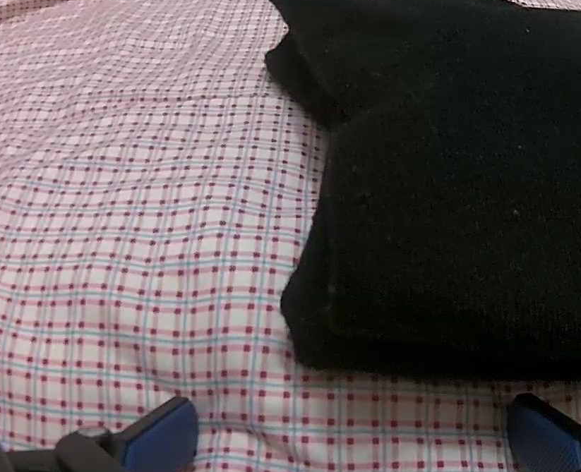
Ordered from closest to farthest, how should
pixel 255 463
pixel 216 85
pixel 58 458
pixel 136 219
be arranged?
pixel 58 458 → pixel 255 463 → pixel 136 219 → pixel 216 85

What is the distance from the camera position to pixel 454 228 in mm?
104

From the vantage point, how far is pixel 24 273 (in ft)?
0.55

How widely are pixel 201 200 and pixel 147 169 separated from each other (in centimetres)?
3.5

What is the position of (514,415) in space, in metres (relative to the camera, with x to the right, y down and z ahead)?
(0.056, 0.045, 0.117)

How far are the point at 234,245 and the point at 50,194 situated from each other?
8.8 centimetres

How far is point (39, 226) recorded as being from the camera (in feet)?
0.59

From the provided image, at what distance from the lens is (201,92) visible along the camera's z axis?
24.2cm

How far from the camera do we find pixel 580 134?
118 mm

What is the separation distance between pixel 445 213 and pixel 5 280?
0.487ft

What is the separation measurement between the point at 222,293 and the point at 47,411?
0.216 feet

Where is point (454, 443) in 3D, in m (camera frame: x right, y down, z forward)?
(0.043, 0.054, 0.126)

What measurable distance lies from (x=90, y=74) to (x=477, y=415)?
266 millimetres

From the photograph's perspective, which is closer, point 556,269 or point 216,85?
point 556,269

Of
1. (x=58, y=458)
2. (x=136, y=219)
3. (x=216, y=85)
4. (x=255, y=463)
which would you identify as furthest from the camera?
(x=216, y=85)

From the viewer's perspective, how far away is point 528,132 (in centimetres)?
11.7

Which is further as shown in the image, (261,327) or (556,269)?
(261,327)

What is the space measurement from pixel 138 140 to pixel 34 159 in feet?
0.16

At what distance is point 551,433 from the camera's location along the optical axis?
0.316 feet

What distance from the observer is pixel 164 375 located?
0.14 m

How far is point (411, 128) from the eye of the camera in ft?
0.38

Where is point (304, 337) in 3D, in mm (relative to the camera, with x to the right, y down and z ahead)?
(3, 25, 127)

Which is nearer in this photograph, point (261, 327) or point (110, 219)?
point (261, 327)
